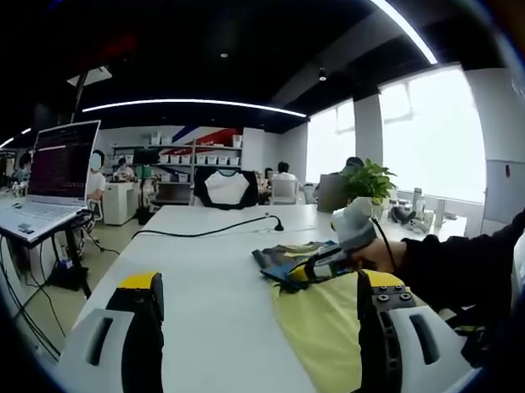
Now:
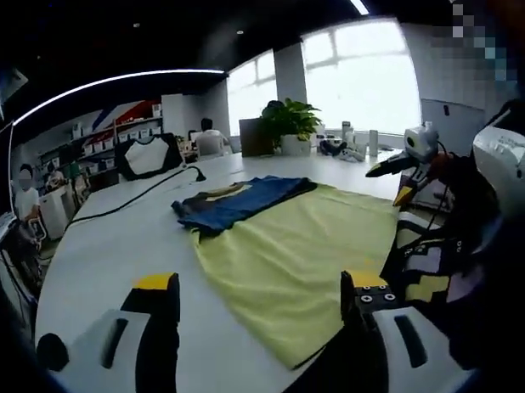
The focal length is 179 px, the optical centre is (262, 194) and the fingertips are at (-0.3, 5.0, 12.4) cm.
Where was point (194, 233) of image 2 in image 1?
[275, 288]
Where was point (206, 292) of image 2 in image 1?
[279, 340]
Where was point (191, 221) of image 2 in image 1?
[272, 274]
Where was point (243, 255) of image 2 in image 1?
[313, 315]
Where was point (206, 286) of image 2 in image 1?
[280, 335]
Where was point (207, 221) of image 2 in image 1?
[286, 277]
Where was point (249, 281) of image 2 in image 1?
[316, 338]
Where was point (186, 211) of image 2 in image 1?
[266, 262]
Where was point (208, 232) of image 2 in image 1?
[286, 289]
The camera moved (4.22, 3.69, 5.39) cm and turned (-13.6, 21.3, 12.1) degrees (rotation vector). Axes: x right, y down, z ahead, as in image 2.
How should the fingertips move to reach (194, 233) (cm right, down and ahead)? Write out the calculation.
In image 1: (275, 288)
Lens distortion: too large to triangulate
Depth ≈ 25.5 cm
Right of the camera ≈ -10.4 cm
Down from the camera ≈ 6.0 cm
From the fingertips = (right, down, depth) − fingertips = (-10.4, 6.0, 25.5) − (-0.3, 5.0, 12.4) = (-10.1, 1.0, 13.1) cm
Between the fingers? no
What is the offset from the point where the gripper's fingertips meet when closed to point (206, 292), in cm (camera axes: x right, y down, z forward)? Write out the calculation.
In image 1: (279, 340)
Lens distortion: too large to triangulate
Depth ≈ 16.2 cm
Right of the camera ≈ -5.9 cm
Down from the camera ≈ 10.3 cm
From the fingertips = (right, down, depth) − fingertips = (-5.9, 10.3, 16.2) − (-0.3, 5.0, 12.4) = (-5.6, 5.3, 3.8) cm
Between the fingers? no
